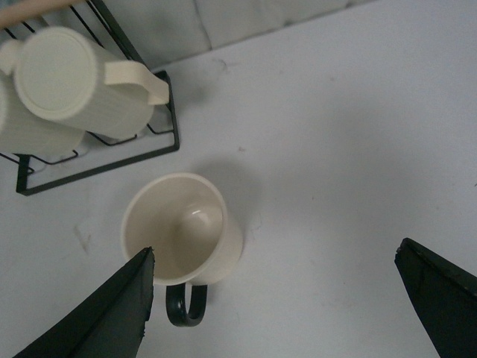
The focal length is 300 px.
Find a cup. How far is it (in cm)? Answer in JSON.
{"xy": [177, 215], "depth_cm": 33.2}
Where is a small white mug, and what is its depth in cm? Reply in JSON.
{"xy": [25, 133], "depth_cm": 26.0}
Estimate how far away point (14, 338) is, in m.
0.322
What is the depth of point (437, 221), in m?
0.287
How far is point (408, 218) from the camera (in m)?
0.294
